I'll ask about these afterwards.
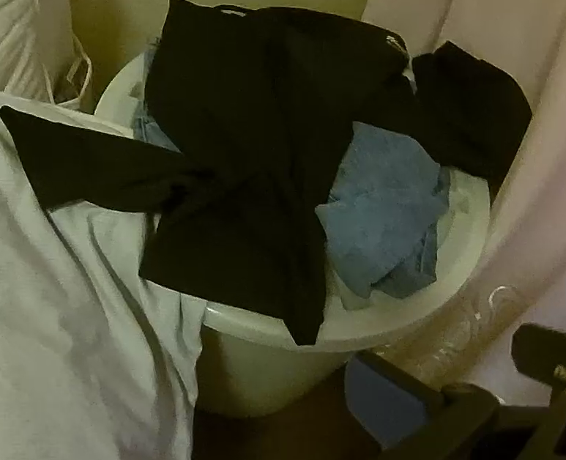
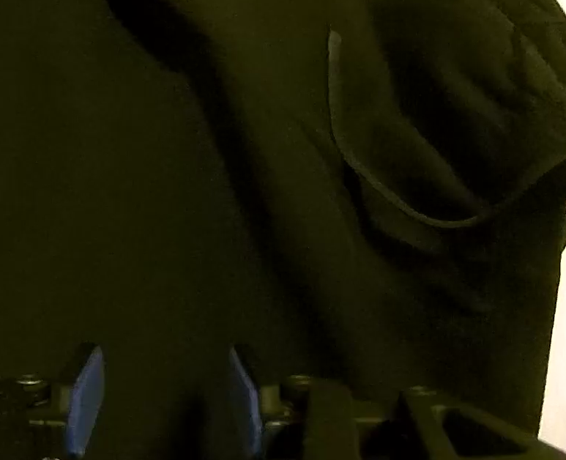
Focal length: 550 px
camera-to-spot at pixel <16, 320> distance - 16.1 centimetres
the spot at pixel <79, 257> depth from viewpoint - 17.6 centimetres
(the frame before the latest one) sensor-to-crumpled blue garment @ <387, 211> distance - 49.4 centimetres
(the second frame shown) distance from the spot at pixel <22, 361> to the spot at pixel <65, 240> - 4.4 centimetres
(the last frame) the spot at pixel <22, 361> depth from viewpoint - 15.9 centimetres
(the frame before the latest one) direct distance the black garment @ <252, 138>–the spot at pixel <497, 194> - 33.1 centimetres
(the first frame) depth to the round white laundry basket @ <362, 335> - 51.3 centimetres
